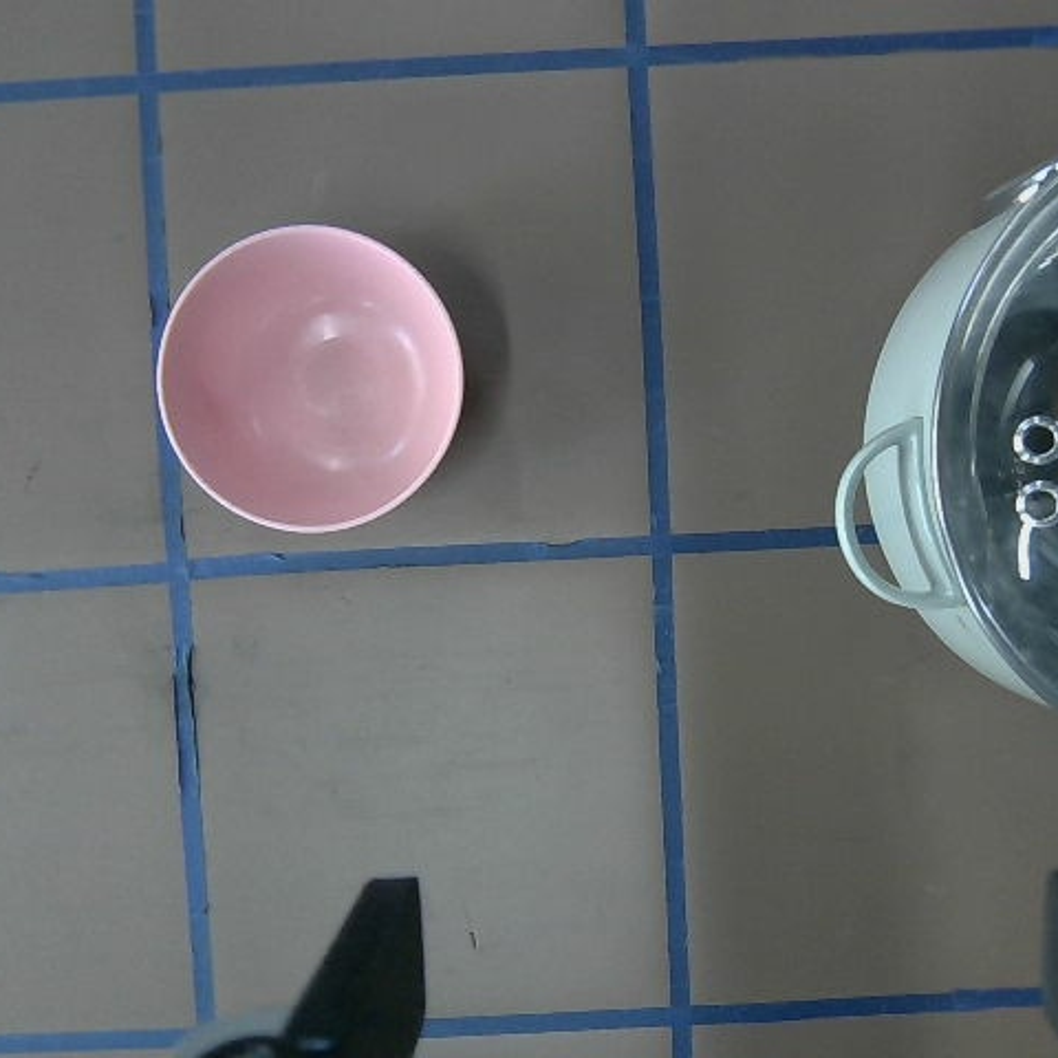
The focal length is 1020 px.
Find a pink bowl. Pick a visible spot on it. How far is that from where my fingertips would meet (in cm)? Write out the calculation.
Where the fingertips would meet: at (726, 898), depth: about 16.0 cm
Pink bowl: at (311, 380), depth: about 49.6 cm
Ahead = object depth - fingertip depth = 49.6 - 16.0 = 33.6 cm
Right of the fingertips: about -17.7 cm
Down from the fingertips: about -13.0 cm
Straight-line distance = sqrt(ahead^2 + right^2 + down^2) = sqrt(33.6^2 + (-17.7)^2 + (-13.0)^2) = 40.1 cm
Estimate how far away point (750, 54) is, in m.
0.496
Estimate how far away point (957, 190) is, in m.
0.498
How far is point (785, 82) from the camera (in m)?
0.496
